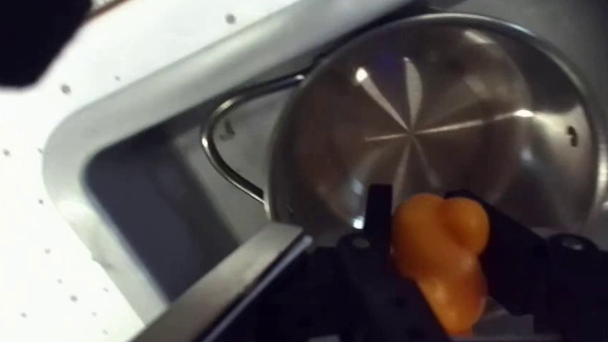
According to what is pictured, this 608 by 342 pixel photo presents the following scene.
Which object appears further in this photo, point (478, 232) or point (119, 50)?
point (119, 50)

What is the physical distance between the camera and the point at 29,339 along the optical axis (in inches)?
9.00

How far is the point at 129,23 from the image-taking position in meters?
0.173

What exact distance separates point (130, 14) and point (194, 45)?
2.2 centimetres

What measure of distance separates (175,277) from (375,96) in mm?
111

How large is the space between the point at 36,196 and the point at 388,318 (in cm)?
15.8

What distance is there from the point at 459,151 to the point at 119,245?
5.14 inches

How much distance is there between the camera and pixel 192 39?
0.175 metres

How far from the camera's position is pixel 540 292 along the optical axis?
11.5cm

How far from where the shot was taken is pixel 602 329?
8.4cm

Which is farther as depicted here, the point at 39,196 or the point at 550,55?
the point at 39,196

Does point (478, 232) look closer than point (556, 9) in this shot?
Yes

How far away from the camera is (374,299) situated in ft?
0.315

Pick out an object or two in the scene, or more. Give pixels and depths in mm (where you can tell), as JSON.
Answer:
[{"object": "silver pot", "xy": [547, 91]}, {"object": "sink", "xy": [66, 165], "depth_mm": 193}]

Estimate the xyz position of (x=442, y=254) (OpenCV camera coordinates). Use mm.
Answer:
(35, 21, 131)

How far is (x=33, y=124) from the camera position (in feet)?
0.618

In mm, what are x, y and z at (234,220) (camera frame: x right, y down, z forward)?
(-32, 23, 250)

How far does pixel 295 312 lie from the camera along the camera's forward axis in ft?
0.363
